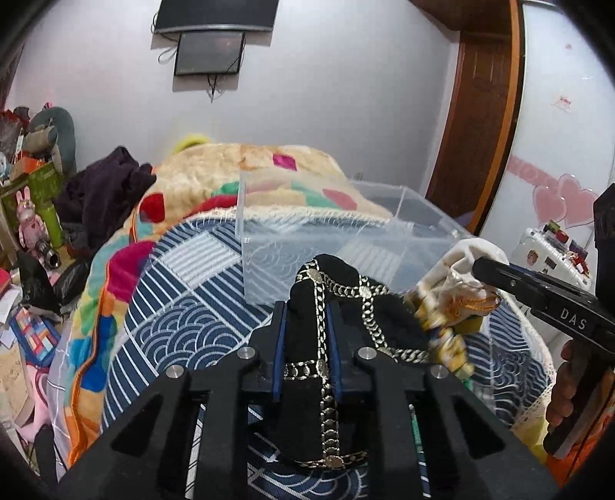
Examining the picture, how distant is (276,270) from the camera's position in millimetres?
185

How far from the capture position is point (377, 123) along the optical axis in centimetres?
164.2

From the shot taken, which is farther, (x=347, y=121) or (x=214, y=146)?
(x=347, y=121)

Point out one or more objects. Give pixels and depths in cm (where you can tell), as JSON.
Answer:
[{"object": "wooden door", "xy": [484, 115], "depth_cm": 133.7}, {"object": "patchwork blanket", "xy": [238, 169]}]

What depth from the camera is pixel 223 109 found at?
47.63 inches

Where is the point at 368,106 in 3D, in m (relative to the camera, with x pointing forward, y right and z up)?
(1.532, 0.465, 1.086)

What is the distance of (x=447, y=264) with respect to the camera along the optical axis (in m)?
0.157

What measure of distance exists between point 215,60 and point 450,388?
1.536 meters

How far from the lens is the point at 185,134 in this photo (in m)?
1.204

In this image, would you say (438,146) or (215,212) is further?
(438,146)

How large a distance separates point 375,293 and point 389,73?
1.973 meters

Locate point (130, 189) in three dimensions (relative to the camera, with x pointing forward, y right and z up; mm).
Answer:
(516, -503, 169)

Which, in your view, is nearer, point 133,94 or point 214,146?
point 214,146

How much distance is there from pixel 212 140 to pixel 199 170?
0.851 m

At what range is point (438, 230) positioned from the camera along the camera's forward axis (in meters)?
0.278

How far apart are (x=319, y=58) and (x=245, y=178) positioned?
1.510m

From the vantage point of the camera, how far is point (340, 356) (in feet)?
0.246

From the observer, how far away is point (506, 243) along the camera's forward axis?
3.176 feet
